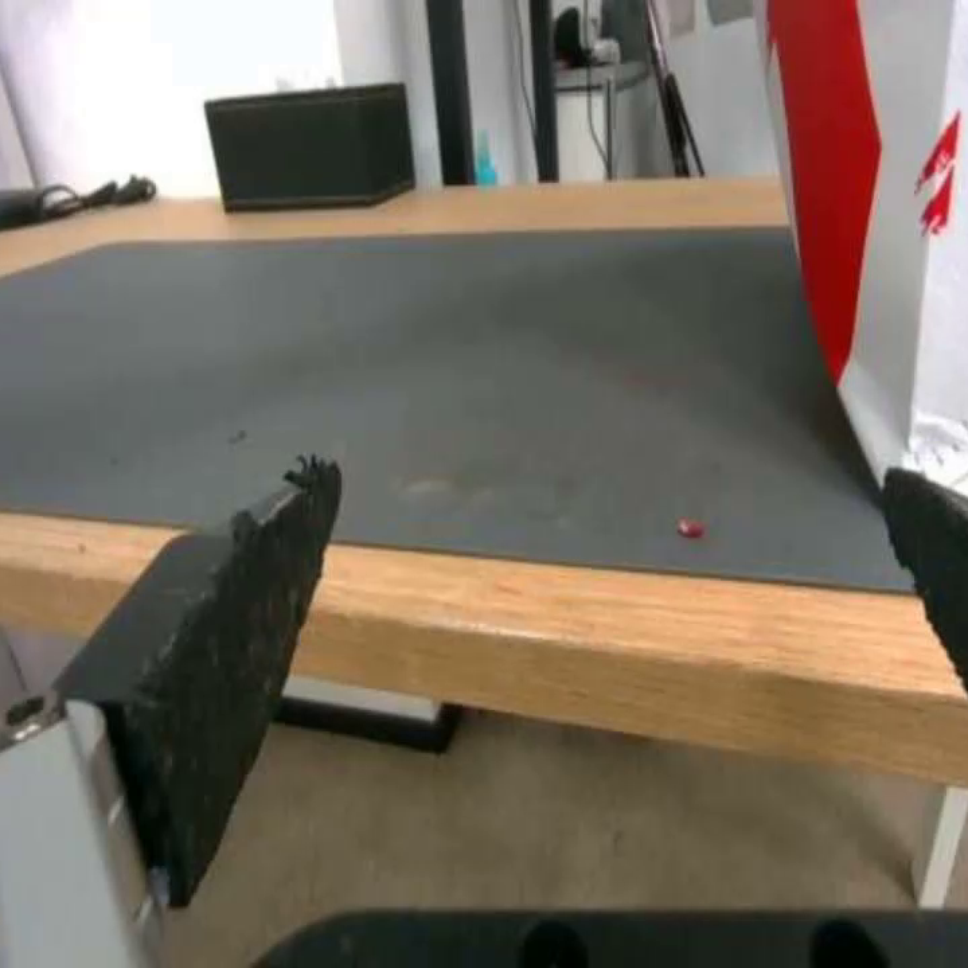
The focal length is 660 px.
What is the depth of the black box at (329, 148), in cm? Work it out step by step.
Actual span ≈ 23.0 cm
Edges: (215, 159), (411, 141)
Apparent span = √((411 - 215)² + (159 - 141)²) = 197 px
Depth = focal length × actual span / apparent span = 660 × 23.0 / 197 = 77.1 cm
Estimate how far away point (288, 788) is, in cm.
121.1
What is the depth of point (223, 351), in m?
0.42
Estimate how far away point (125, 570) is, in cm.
25.6
